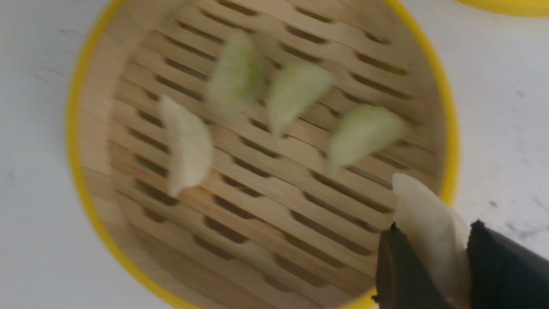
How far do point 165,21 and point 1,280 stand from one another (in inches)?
9.02

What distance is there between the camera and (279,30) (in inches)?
10.37

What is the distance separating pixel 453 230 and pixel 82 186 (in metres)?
0.206

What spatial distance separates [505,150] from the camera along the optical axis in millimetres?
254

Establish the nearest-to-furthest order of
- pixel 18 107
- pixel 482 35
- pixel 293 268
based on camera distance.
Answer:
pixel 293 268 < pixel 482 35 < pixel 18 107

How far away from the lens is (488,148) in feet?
0.839

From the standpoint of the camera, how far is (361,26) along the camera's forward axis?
0.247 m

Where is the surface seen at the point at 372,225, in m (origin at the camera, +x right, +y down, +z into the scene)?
(0.058, 0.042, 0.232)

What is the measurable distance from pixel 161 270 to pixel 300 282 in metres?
0.082

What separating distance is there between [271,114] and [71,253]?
18.4cm

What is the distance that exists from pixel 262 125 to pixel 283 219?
2.42 inches

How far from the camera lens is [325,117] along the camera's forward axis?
248 mm

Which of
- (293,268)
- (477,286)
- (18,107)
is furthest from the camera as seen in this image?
(18,107)

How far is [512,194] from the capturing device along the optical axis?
248 mm

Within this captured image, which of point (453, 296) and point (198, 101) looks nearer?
point (453, 296)

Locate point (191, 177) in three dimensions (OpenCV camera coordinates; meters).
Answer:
(-0.051, 0.014, 0.245)

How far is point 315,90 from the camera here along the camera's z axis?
0.810ft

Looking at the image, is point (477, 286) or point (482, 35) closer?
point (477, 286)

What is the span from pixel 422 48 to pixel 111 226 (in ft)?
0.684

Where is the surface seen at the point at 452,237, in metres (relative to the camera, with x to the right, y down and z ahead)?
(0.049, 0.023, 0.109)

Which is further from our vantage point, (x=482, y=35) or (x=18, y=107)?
(x=18, y=107)

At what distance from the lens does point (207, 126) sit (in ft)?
0.859

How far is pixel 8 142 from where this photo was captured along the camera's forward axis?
32.4cm
